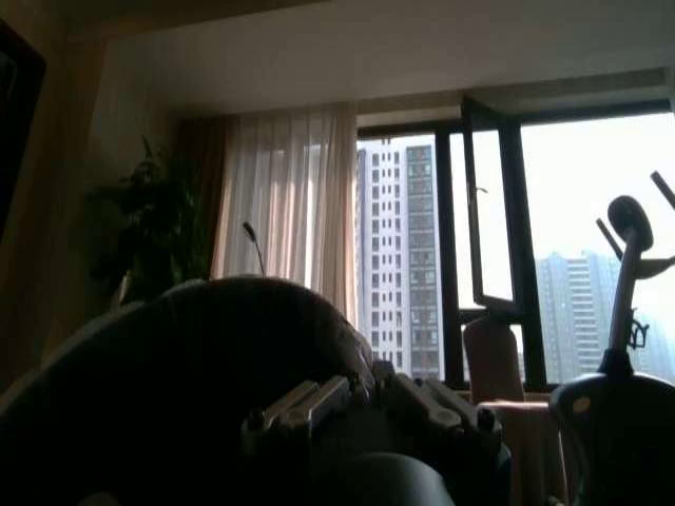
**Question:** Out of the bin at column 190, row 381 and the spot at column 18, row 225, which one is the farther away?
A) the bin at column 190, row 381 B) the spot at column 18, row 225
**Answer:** B) the spot at column 18, row 225

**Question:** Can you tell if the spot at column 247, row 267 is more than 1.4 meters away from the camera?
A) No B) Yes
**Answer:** B) Yes

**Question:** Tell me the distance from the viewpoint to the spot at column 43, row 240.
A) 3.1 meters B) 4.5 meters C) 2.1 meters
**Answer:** C) 2.1 meters

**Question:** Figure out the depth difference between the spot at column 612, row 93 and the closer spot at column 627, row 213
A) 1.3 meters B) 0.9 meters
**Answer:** B) 0.9 meters

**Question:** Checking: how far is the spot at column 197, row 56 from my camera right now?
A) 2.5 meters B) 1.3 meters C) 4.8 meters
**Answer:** A) 2.5 meters

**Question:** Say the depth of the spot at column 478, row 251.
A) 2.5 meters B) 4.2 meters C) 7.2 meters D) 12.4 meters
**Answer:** A) 2.5 meters

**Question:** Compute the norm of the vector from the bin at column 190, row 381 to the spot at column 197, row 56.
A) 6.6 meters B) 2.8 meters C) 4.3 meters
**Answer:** B) 2.8 meters

